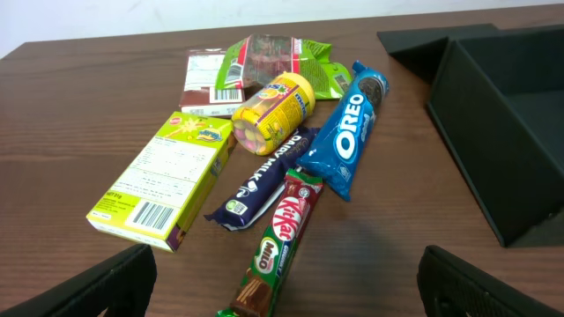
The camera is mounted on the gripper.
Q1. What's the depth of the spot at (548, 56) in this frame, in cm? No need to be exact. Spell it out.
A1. Twenty-nine centimetres

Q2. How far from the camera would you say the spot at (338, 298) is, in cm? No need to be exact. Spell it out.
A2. Twenty-one centimetres

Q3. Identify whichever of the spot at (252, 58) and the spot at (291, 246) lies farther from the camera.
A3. The spot at (252, 58)

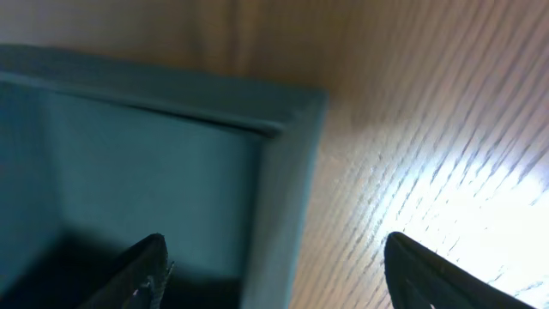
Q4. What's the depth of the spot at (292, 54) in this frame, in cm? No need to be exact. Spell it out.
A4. Fourteen centimetres

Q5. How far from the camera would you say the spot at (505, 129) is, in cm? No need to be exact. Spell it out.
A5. Twelve centimetres

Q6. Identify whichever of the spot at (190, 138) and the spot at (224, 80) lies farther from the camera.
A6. The spot at (190, 138)

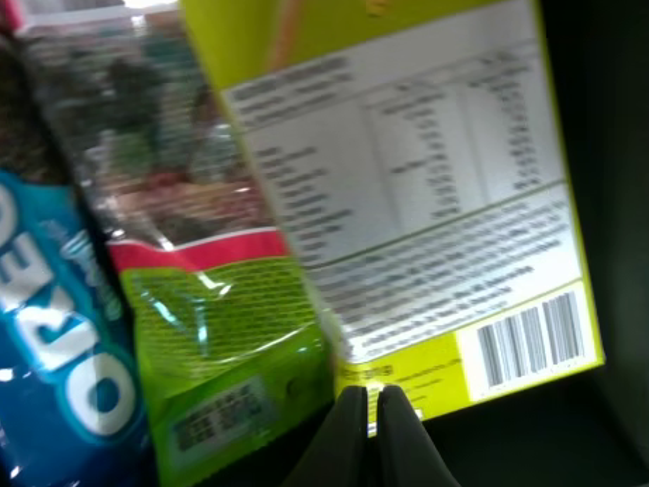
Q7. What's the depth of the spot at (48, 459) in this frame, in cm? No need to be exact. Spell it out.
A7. Fifteen centimetres

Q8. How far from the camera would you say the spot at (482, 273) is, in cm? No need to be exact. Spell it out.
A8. Eleven centimetres

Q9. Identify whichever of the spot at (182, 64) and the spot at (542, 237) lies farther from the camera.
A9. The spot at (182, 64)

